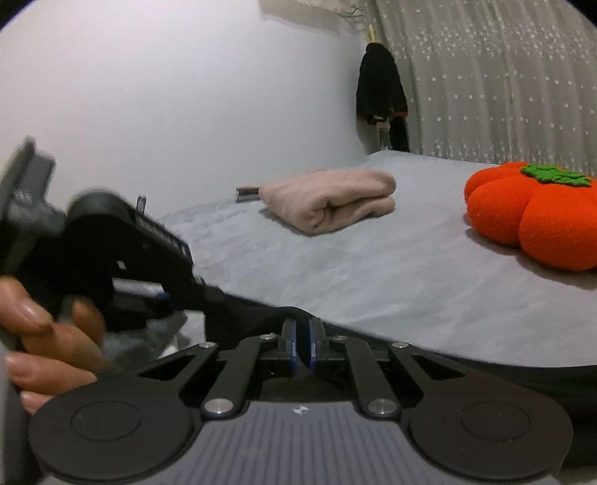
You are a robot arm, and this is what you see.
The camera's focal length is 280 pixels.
distance from camera to the spot at column 90, row 163 in feet? Digits only.
3.5
How much distance separates the camera from the spot at column 475, row 77 in feet? Digits only.
5.1
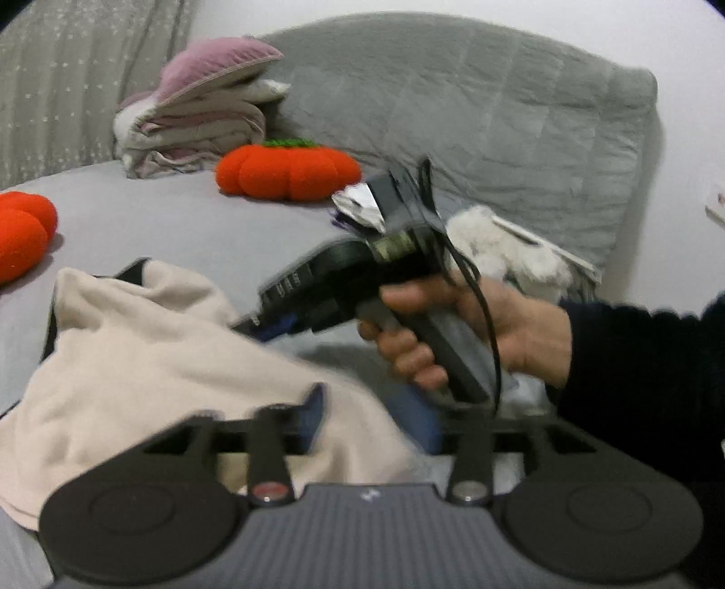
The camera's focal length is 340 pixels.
distance from camera to the spot at column 541, row 184 in feet? Digits only.
2.3
How much distance separates the camera from the spot at column 134, row 225 in feet? Digits only.
1.7
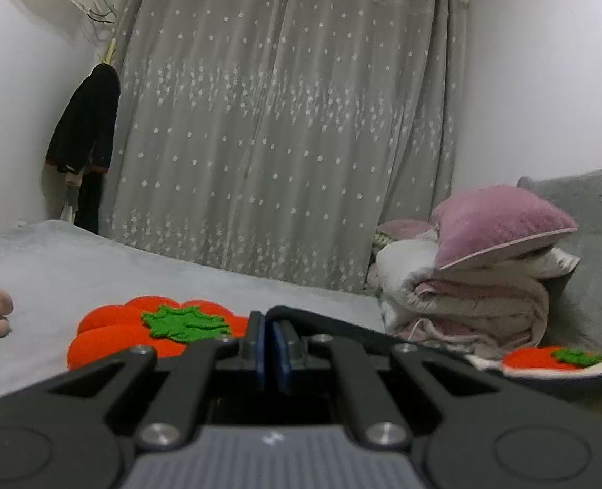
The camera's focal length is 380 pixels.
distance from camera to the spot at column 281, row 247 in feet? Digits only.
8.3
How much distance separates the camera from the spot at column 133, row 280 in feet? Digits only.
3.7
